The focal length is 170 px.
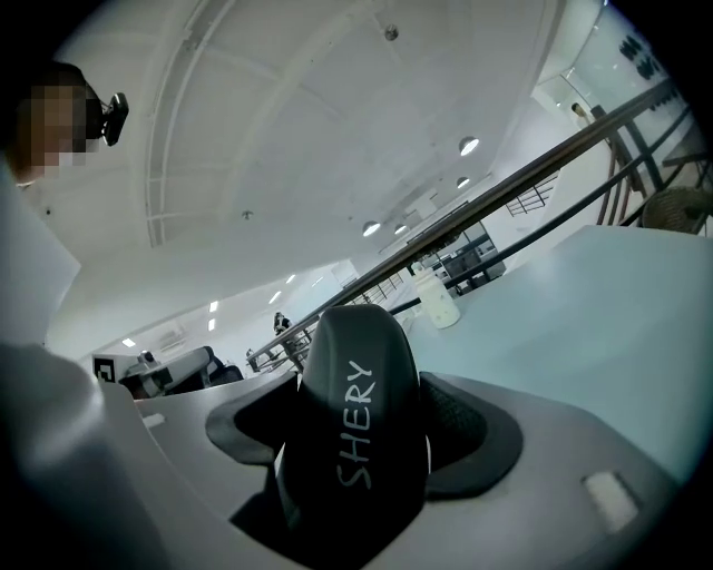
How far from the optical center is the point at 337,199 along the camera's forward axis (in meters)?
4.191

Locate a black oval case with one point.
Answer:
(358, 429)

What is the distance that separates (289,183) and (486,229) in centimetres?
779.4

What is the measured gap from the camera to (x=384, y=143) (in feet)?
10.795

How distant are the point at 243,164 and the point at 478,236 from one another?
854.9cm

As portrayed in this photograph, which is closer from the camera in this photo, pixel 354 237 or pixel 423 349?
pixel 423 349

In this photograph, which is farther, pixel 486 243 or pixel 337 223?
pixel 486 243

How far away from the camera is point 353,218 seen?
17.424 ft

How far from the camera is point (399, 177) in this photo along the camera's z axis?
15.708 feet

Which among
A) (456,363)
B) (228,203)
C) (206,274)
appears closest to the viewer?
(456,363)

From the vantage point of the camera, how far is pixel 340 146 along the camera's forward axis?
2.846 meters

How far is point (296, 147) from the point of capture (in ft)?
7.799

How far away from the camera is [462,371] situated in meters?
0.258

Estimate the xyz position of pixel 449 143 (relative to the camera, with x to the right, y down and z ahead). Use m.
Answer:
(2.910, -4.567, 3.884)

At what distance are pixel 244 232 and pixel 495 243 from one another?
8.864 meters

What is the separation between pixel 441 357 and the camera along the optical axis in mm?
336

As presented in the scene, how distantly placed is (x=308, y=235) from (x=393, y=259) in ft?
13.941

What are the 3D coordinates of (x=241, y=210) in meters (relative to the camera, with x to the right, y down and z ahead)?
(-2.197, -1.493, 2.687)
